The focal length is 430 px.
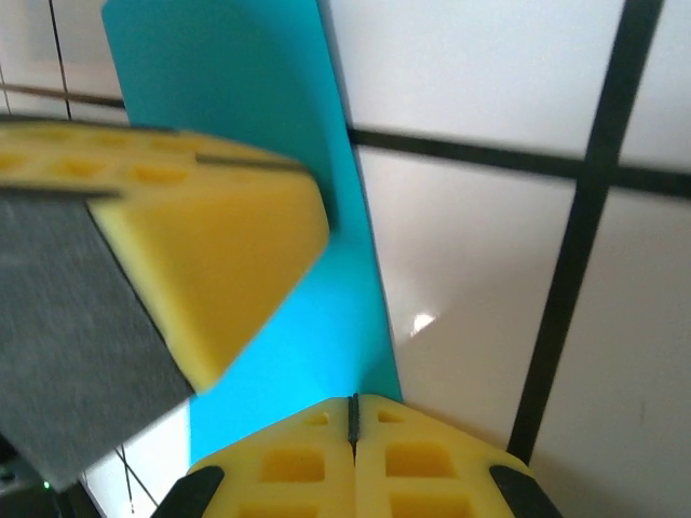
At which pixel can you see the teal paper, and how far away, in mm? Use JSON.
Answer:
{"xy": [231, 77], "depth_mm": 99}

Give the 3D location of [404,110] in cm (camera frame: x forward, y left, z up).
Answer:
(7.2, -1.0, 2.6)

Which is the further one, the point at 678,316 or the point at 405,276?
the point at 405,276

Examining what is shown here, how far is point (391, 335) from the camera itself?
86 millimetres

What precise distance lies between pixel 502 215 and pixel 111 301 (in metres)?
0.06

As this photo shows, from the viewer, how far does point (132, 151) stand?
3.12 inches

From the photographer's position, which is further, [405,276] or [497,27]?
[405,276]

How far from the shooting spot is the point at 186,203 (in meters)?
0.06

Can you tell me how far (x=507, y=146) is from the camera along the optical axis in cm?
6.2

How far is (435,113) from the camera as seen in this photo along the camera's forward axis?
0.07 meters

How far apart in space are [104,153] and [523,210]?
71 mm

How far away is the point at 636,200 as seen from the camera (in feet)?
0.17

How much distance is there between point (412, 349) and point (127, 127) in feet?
0.26

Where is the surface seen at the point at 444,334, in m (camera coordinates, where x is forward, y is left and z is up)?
(0.077, -0.018, -0.013)

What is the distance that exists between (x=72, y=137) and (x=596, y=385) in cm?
10.2

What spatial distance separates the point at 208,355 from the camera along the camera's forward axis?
0.07 metres

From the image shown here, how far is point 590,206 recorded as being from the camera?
2.22 inches
